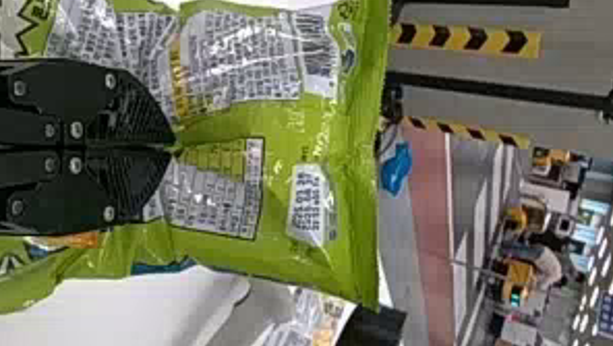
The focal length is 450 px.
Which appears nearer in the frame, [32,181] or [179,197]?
[32,181]

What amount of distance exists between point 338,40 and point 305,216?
4.07 inches

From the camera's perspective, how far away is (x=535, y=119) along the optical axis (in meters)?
2.396

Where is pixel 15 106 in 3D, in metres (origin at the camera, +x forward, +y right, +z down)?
(0.164, -0.108, -0.025)

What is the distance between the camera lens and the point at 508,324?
31.108 ft

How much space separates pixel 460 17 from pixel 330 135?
99.34 inches

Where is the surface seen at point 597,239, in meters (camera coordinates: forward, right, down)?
(10.094, 6.503, 1.474)

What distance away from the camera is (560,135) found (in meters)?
2.370

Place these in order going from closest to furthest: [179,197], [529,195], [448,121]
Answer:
[179,197] < [448,121] < [529,195]

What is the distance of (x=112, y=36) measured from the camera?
0.249m

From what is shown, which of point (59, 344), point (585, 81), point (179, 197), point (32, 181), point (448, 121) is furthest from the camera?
point (448, 121)

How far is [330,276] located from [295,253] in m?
0.024

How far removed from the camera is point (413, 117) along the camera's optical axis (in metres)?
2.796

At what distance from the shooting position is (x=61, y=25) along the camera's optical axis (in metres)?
0.233

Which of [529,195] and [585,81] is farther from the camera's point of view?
[529,195]

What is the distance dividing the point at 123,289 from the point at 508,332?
10385 millimetres

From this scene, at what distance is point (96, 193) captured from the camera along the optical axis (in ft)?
0.632

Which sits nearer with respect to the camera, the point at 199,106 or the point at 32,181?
the point at 32,181

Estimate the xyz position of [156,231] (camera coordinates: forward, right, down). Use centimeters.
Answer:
(24.6, -8.2, 3.1)

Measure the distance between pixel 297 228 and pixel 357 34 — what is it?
11.8 cm

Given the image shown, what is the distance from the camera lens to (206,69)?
0.242 metres

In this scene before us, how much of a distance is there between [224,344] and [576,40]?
7.420 ft

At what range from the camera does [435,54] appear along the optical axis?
248.6cm
